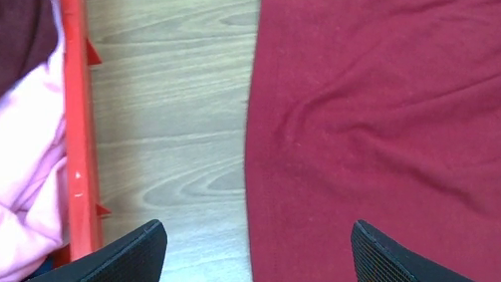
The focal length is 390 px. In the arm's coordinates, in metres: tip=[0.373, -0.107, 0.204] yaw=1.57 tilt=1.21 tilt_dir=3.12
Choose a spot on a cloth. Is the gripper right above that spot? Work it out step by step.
Cloth: pixel (419, 109)
Going straight down, the gripper lands at: (249, 277)
Error right in the image ~ 0.160 m
Error up in the image ~ 0.158 m
Image right, in the arm's axes = (cos(yaw), sin(yaw)) = (cos(1.57), sin(1.57)) = (0.001, 1.000)
Image up, in the arm's axes = (-sin(yaw), cos(yaw)) = (-1.000, 0.001)
Move = error right * image right + error up * image up = 0.160 * (0.001, 1.000) + 0.158 * (-1.000, 0.001) = (-0.158, 0.160) m
Goal = tip + move = (0.373, -0.107) + (-0.158, 0.160) = (0.215, 0.053) m
Distance to move = sqrt((-0.158)**2 + 0.160**2) = 0.225 m
Lined up (within 0.02 m)? 0.225 >= 0.02, so no
